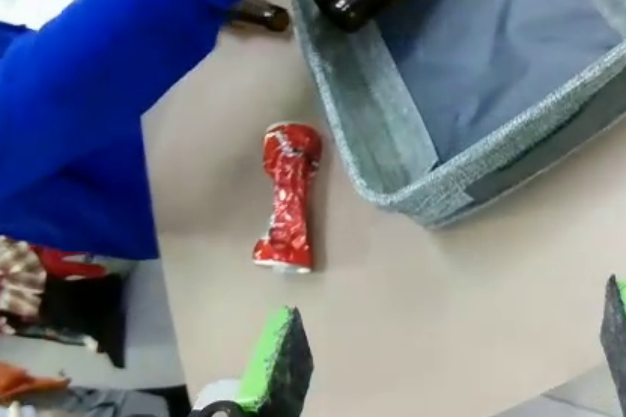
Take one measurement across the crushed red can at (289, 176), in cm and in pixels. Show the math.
Real span ≈ 12.4 cm
Edge pixels: (282, 269), (294, 124)
Apparent span = √((294 - 282)² + (269 - 124)²) = 145 px
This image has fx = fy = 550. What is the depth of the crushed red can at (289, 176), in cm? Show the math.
Depth = focal length · real span / apparent span = 550 · 12.4 / 145 = 47.0 cm
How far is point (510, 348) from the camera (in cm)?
33.7
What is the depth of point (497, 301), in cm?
35.1
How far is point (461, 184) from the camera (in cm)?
32.7
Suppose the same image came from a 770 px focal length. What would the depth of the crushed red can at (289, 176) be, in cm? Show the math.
Depth = focal length · real span / apparent span = 770 · 12.4 / 145 = 65.8 cm
